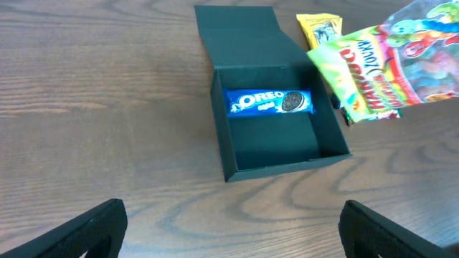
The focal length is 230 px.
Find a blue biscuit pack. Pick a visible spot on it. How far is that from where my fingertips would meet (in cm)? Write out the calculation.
Where the fingertips would meet: at (228, 212), depth: about 9.5 cm
Blue biscuit pack: at (249, 102), depth: about 42.5 cm
Forward = object depth - fingertip depth = 42.5 - 9.5 = 33.0 cm
Right of the fingertips: about 3.4 cm
Down from the fingertips: about -8.3 cm
Straight-line distance = sqrt(forward^2 + right^2 + down^2) = sqrt(33.0^2 + 3.4^2 + (-8.3)^2) = 34.2 cm
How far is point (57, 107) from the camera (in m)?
0.398
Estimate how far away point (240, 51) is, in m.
0.473
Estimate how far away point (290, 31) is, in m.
0.569
